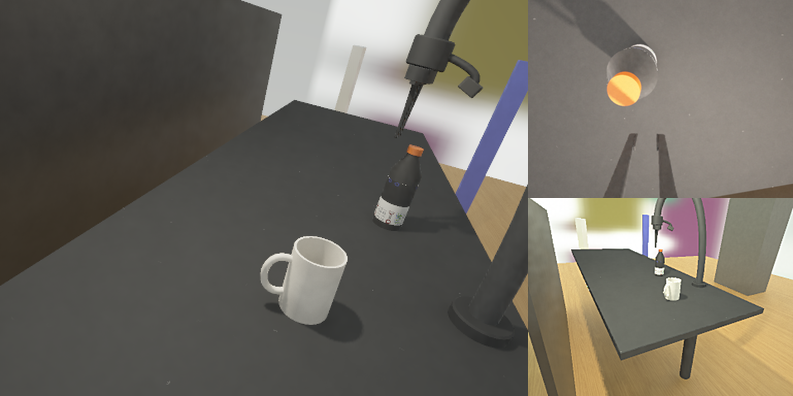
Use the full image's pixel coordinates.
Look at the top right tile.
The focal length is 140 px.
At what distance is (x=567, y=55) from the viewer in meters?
0.29

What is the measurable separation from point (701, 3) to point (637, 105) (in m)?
0.23

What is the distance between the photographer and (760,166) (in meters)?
0.43

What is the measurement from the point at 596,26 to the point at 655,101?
18.9 centimetres

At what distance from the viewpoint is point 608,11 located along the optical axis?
264 millimetres

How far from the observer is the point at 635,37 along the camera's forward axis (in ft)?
0.93

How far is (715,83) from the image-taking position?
32.6cm

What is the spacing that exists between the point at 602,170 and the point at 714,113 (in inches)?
14.10

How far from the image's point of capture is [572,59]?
0.961 ft

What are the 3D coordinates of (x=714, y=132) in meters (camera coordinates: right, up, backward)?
(0.140, -0.087, -0.378)

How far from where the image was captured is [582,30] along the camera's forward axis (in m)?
0.27

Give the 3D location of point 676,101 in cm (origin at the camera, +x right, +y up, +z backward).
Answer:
(3.8, -0.5, -33.9)

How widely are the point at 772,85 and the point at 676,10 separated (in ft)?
0.86

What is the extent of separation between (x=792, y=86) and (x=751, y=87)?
0.09 meters

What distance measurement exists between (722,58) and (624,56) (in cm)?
22.4

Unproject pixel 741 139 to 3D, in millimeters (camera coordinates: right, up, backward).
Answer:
(213, -108, -390)

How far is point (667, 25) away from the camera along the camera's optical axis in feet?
0.91

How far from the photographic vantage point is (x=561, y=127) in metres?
0.35
